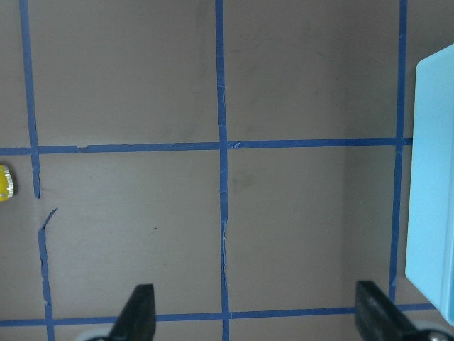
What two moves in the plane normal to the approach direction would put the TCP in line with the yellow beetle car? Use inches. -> 11.7 inches left / 0.3 inches up.
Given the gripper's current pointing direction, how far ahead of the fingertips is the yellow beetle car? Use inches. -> 10.4 inches.
